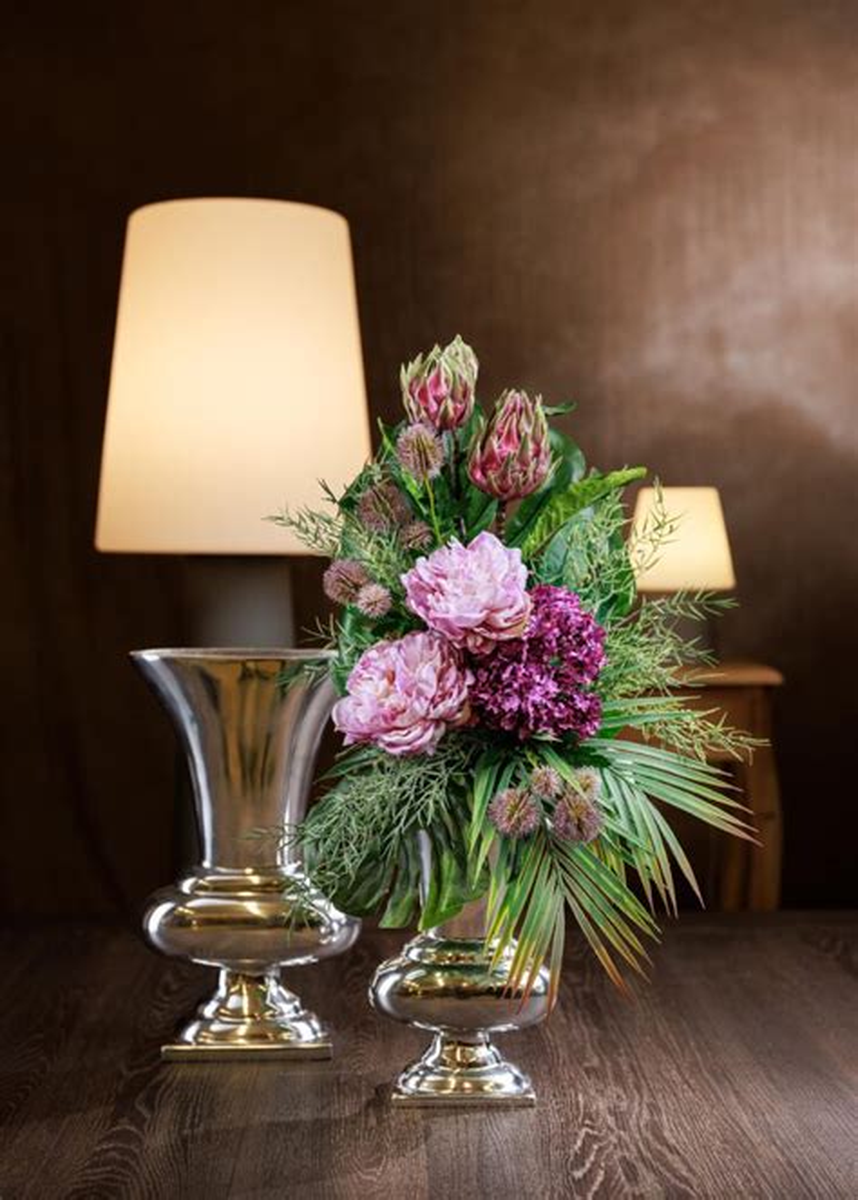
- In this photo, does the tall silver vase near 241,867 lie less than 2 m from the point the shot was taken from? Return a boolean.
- False
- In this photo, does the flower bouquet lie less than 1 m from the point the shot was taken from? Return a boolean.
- False
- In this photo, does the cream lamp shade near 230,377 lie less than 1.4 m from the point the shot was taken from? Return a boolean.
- False
